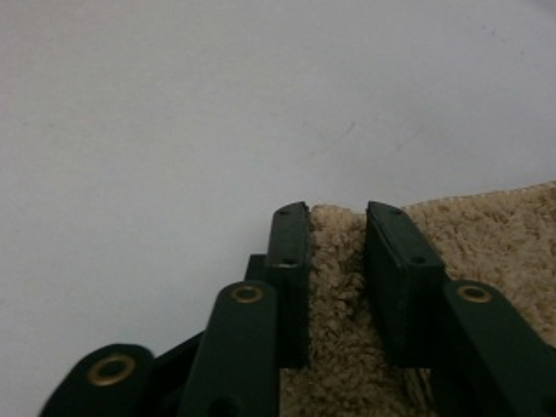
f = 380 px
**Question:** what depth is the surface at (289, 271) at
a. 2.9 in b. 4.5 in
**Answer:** a.

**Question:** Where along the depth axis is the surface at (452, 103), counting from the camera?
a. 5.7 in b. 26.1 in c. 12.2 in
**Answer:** a.

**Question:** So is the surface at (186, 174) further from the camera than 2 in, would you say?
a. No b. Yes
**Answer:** b.

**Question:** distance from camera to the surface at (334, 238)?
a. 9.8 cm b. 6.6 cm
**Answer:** a.

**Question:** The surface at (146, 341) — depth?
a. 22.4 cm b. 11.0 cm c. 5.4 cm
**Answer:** b.

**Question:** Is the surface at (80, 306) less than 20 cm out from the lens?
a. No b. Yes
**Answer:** b.

